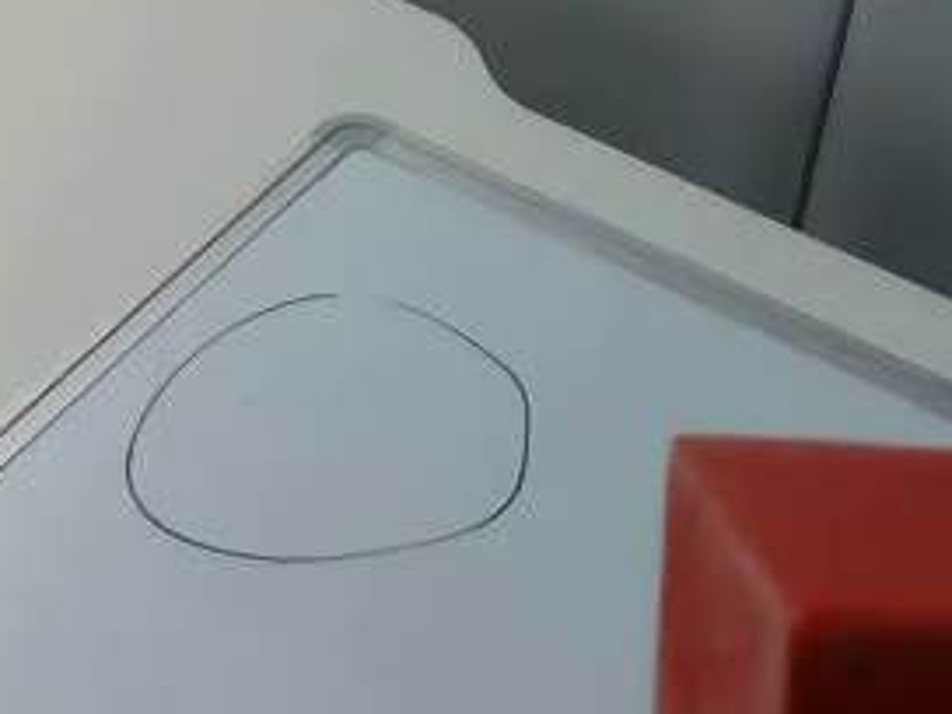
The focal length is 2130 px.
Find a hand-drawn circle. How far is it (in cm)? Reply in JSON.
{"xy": [330, 432], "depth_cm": 71.9}
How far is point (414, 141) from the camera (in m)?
0.83
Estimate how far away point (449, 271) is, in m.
0.78
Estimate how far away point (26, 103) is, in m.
0.85
